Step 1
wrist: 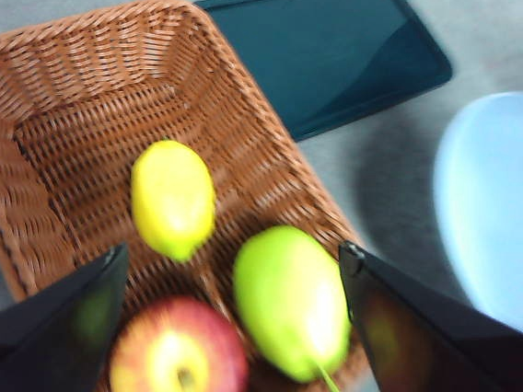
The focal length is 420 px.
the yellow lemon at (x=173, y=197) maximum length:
79 millimetres
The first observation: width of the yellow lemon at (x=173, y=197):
55 millimetres
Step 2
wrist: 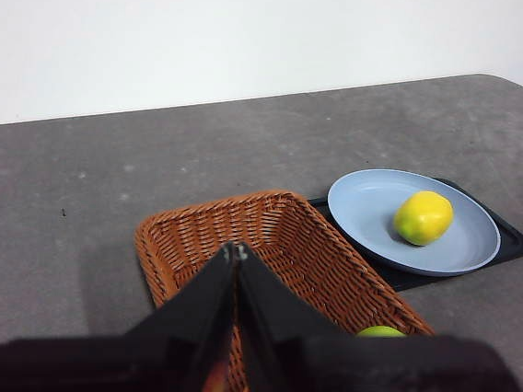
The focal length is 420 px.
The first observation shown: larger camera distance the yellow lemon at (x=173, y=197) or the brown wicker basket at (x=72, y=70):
The brown wicker basket
